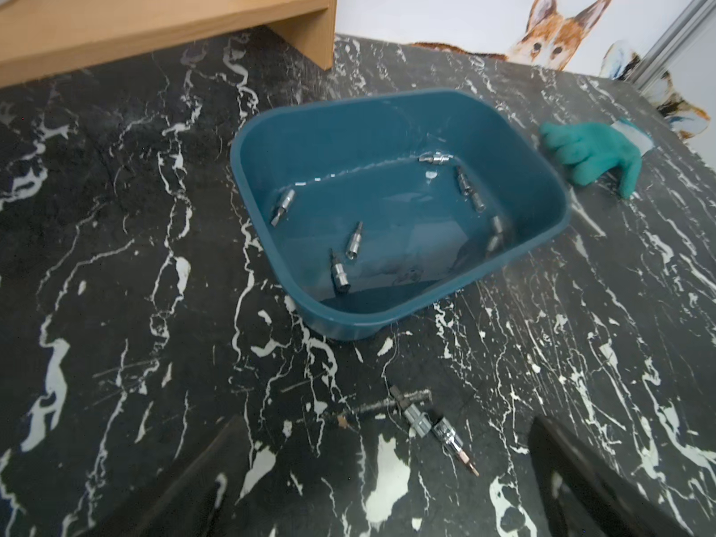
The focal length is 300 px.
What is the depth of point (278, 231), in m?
0.237
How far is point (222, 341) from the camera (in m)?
0.192
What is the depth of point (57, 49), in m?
0.178
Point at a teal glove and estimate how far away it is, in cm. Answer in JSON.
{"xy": [592, 146], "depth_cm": 39.7}
